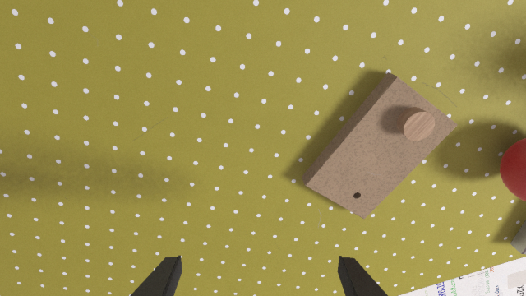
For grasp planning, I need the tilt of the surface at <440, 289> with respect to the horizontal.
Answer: 0 degrees
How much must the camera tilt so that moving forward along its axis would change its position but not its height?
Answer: 64 degrees
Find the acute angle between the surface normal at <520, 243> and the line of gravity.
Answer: 90 degrees
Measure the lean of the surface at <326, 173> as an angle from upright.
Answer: 90 degrees
